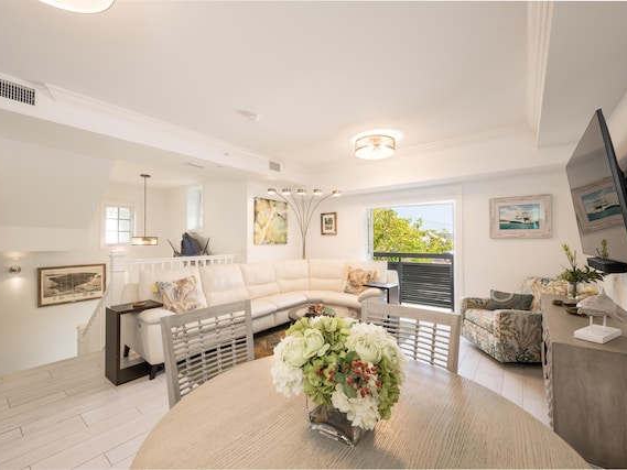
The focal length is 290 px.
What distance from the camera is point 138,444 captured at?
1805 millimetres

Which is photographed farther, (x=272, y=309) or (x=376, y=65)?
(x=272, y=309)

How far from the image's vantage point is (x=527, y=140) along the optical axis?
11.1 ft

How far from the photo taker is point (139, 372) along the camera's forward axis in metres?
2.68

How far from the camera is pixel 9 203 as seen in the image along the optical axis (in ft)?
11.3

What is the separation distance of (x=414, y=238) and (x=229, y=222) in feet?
10.4

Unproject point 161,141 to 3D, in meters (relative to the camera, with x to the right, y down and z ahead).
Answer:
(-1.70, -1.05, 3.20)

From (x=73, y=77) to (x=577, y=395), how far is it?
3951 mm

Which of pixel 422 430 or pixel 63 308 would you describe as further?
pixel 63 308

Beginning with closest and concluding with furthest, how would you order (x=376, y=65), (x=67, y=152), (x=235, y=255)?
(x=376, y=65) < (x=67, y=152) < (x=235, y=255)

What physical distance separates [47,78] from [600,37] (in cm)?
369

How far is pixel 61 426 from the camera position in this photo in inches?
77.1

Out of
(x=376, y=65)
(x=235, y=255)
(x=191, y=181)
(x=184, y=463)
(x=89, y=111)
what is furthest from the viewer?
(x=191, y=181)

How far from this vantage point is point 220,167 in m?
4.07

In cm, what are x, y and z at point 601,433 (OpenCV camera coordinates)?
(142, 98, 150)

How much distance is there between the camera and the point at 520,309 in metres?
3.18

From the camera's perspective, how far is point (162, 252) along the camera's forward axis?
21.5ft

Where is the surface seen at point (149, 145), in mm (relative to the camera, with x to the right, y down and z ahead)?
(-1786, -968, 3103)

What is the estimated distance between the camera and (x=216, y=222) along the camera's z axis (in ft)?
17.2

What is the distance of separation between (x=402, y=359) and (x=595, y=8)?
1773 millimetres

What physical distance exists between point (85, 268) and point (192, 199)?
2.36 metres

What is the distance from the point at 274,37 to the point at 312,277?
12.0 ft
